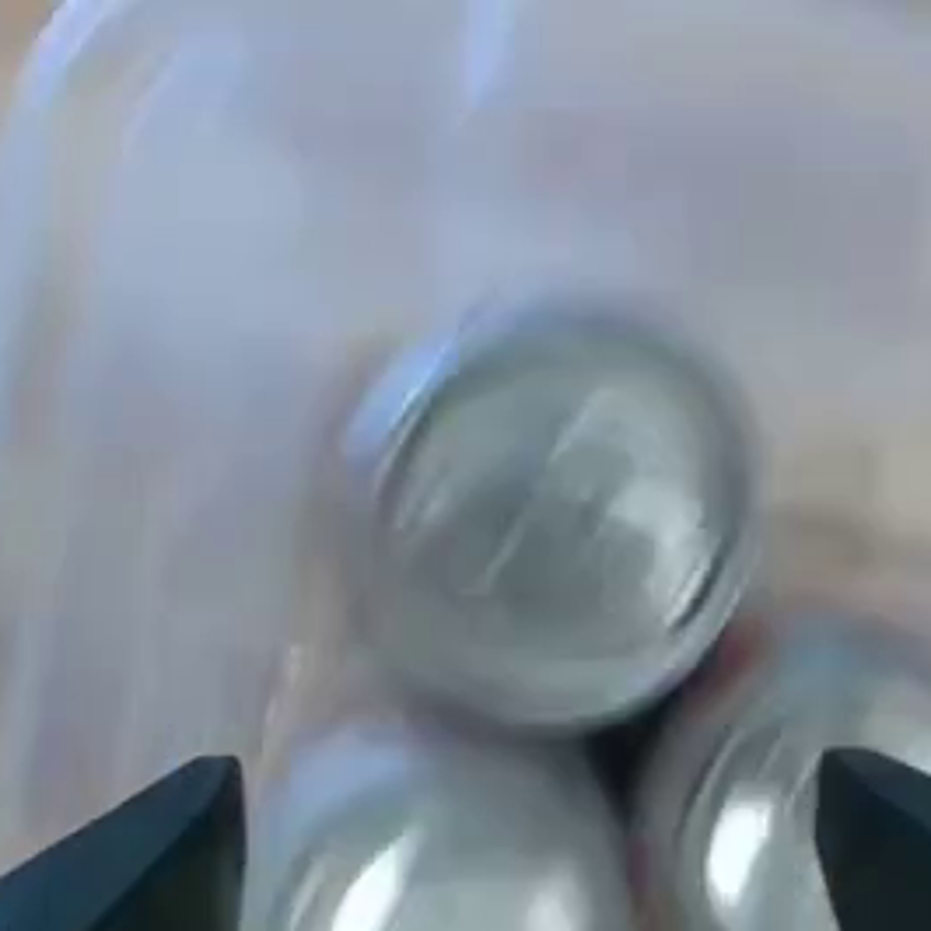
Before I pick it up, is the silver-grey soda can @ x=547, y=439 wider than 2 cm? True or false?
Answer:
true
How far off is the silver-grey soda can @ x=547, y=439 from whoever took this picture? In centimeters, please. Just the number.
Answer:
15.7
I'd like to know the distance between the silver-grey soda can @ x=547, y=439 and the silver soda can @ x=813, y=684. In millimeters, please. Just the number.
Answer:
53
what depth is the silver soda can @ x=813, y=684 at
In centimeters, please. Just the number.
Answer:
16.5
